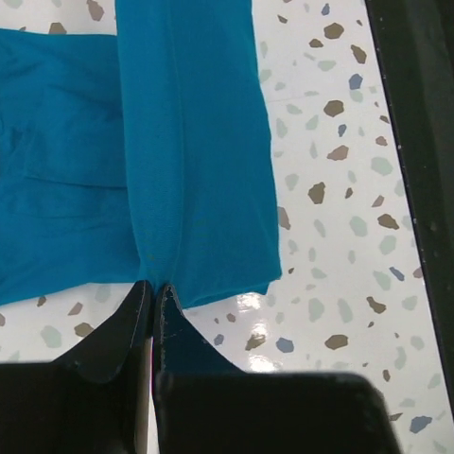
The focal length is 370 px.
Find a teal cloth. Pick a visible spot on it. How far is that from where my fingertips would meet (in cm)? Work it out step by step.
Where the fingertips would meet: at (154, 291), depth ≈ 14.8 cm
Teal cloth: at (109, 156), depth ≈ 30.1 cm
Ahead = object depth − fingertip depth = 30.1 − 14.8 = 15.3 cm
Right of the fingertips ≈ -4.6 cm
Down from the fingertips ≈ -8.4 cm
Distance = √(ahead² + right² + down²) = √(15.3² + (-4.6)² + (-8.4)²) = 18.1 cm
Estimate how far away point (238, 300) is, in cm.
30.8
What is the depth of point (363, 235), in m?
0.320
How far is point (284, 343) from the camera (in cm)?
30.9
